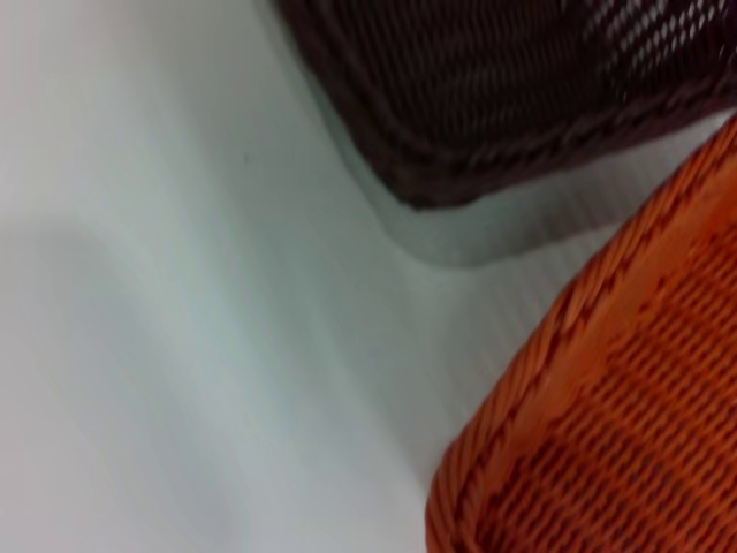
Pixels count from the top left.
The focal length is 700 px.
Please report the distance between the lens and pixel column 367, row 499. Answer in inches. 12 inches
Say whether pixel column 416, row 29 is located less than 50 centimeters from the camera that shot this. Yes
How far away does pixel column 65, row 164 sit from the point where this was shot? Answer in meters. 0.31 meters
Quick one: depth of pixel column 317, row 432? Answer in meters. 0.30 meters
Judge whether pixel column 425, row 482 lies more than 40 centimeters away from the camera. No
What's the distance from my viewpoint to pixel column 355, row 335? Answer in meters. 0.31 meters
